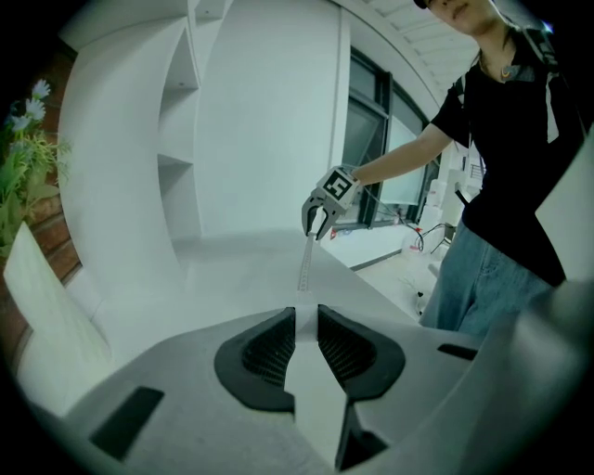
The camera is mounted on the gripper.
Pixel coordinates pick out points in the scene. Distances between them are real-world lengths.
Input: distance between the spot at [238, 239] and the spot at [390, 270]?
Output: 186.6 centimetres
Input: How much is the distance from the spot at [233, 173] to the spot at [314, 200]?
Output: 56.7 centimetres
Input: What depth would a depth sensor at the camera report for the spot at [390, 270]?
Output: 163.7 centimetres
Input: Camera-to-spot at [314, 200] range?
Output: 35.9 centimetres
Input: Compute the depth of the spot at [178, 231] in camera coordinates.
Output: 37.6 centimetres
